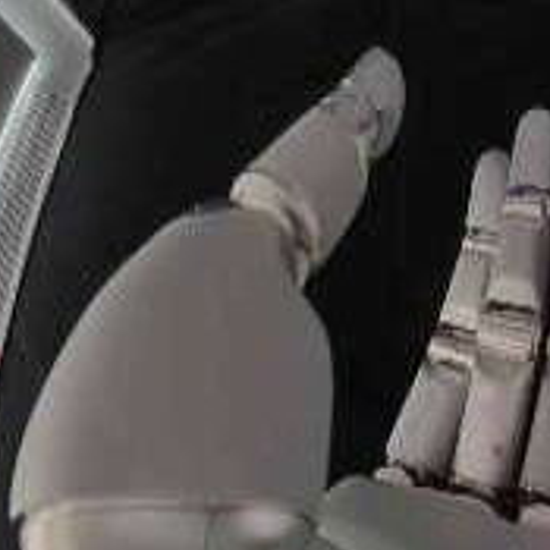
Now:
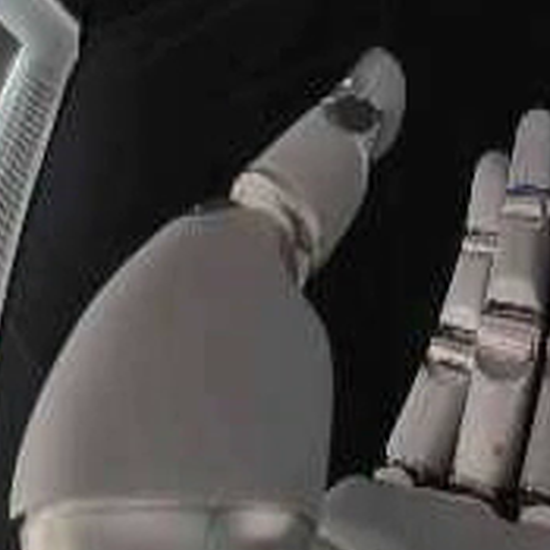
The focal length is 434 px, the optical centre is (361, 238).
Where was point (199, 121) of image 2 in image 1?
[211, 136]
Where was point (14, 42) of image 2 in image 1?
[28, 52]
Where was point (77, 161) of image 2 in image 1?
[88, 171]
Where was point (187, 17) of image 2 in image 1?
[200, 33]
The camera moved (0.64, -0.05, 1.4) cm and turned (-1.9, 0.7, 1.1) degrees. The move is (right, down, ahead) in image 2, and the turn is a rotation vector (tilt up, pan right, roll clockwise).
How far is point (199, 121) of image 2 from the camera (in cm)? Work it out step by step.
In image 1: (211, 136)
Lens distortion: too large to triangulate
Depth by eye ≈ 91.8 cm
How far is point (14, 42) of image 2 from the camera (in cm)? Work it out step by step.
In image 1: (28, 52)
Lens distortion: too large to triangulate
Depth by eye ≈ 115.7 cm
